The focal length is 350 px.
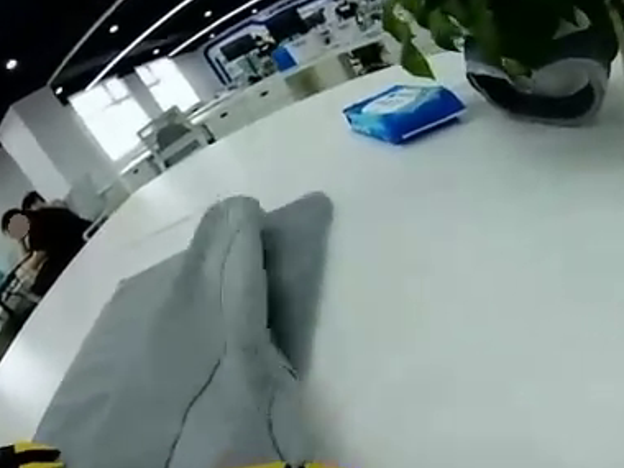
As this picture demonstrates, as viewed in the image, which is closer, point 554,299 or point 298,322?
point 554,299

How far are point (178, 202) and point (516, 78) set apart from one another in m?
0.655

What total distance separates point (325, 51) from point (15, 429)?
3291mm

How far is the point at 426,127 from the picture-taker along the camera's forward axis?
1.278 feet

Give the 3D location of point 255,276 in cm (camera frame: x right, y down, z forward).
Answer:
(-4.1, 3.1, 25.1)

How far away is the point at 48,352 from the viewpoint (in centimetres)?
44.1

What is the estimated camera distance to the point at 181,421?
182 mm

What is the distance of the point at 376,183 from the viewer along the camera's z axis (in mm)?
349

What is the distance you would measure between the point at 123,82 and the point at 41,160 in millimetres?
2948

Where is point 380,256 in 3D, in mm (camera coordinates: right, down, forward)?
(50, 16, 250)

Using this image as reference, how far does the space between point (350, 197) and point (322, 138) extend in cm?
25.8

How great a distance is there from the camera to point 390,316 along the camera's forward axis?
0.655ft

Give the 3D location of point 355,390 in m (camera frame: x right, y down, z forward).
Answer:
(0.024, 0.080, 0.167)

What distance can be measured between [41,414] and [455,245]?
0.489m

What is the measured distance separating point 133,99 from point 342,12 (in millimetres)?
3963

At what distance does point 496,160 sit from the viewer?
0.290 metres

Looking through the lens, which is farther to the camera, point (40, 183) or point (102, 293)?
point (40, 183)

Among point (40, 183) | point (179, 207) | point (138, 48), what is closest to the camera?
point (179, 207)

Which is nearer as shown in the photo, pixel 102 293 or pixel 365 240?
pixel 365 240

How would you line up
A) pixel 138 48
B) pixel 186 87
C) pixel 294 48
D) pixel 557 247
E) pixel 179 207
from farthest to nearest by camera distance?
1. pixel 186 87
2. pixel 138 48
3. pixel 294 48
4. pixel 179 207
5. pixel 557 247

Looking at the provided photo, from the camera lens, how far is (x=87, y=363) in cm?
32.6

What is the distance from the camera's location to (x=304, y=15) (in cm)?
499.7

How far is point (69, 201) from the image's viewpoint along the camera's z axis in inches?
85.03
